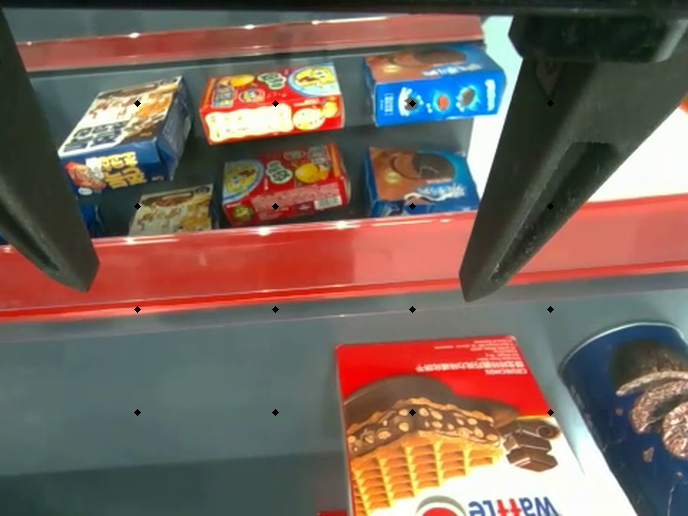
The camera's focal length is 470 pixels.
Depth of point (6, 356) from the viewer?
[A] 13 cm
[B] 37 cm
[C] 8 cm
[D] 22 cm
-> [D] 22 cm
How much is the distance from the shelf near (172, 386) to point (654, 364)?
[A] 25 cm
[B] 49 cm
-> [A] 25 cm
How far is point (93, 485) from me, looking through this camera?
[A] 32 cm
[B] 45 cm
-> [A] 32 cm
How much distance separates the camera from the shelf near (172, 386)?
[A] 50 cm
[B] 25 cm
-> [B] 25 cm
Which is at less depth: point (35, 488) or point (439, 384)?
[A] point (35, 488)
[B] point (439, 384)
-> [B] point (439, 384)
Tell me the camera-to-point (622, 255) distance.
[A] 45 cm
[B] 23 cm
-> [B] 23 cm
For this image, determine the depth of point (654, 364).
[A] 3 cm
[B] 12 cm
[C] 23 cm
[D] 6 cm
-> [C] 23 cm
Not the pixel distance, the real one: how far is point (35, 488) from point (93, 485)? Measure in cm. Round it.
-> 4 cm
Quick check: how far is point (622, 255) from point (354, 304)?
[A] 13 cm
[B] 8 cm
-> [A] 13 cm
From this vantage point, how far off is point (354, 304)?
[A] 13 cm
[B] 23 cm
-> [B] 23 cm
